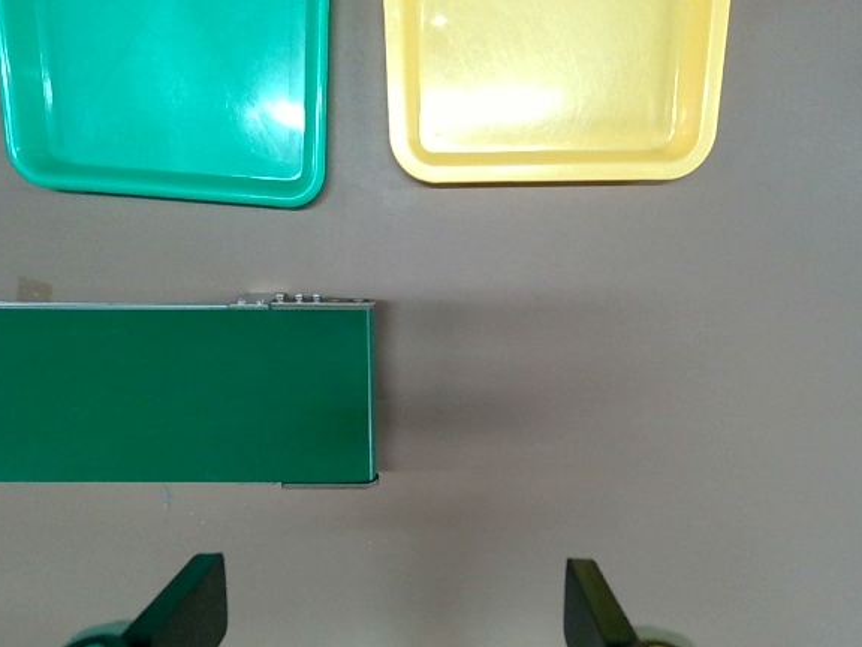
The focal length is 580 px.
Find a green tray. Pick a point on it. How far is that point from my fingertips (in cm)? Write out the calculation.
Where the fingertips would meet: pixel (401, 572), depth ≈ 16.4 cm
Green tray: pixel (157, 98), depth ≈ 47.2 cm
Forward = object depth − fingertip depth = 47.2 − 16.4 = 30.8 cm
Right of the fingertips ≈ -22.1 cm
Down from the fingertips ≈ -27.7 cm
Distance = √(forward² + right² + down²) = √(30.8² + (-22.1)² + (-27.7)²) = 47.0 cm
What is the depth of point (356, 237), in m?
0.507
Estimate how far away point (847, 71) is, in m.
0.479
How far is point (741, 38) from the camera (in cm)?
47.0
